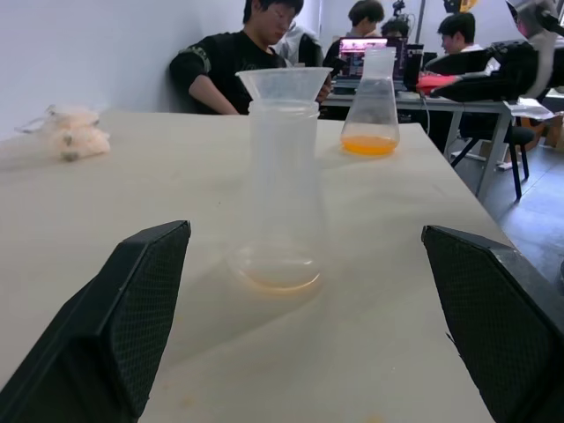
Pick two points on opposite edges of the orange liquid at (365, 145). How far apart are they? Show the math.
Physical size ≈ 8.0 cm
Opposite edges: (343, 145), (397, 145)
Apparent size = 397 − 343 = 54 px
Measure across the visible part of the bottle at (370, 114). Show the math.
Physical size ≈ 15.1 cm
Opposite edges: (370, 48), (370, 154)
Apparent size = 154 − 48 = 106 px
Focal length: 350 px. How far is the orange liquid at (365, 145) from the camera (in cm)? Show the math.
Distance = focal length × physical size / apparent size = 350 × 8.0 / 54 = 51.9 cm
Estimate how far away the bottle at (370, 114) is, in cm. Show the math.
Distance = focal length × physical size / apparent size = 350 × 15.1 / 106 = 49.9 cm
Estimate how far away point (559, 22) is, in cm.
33.9
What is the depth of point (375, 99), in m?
0.479
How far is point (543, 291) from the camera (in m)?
0.063
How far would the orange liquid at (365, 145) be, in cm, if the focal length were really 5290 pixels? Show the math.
Distance = focal length × physical size / apparent size = 5290 × 8.0 / 54 = 783.7 cm
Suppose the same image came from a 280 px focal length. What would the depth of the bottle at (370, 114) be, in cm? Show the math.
Distance = focal length × physical size / apparent size = 280 × 15.1 / 106 = 39.9 cm
